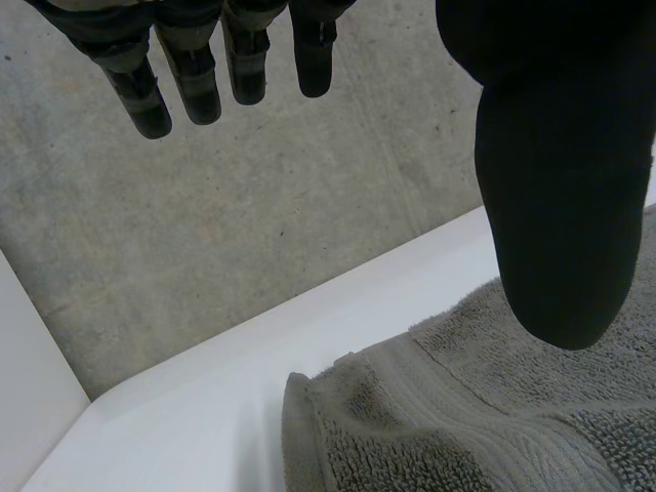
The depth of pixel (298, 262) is 64cm.
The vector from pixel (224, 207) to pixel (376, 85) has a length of 31cm.
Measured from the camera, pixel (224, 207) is 61cm away.
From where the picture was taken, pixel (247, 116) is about 60cm away.
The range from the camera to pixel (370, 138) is 65cm.
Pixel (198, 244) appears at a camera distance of 61cm.
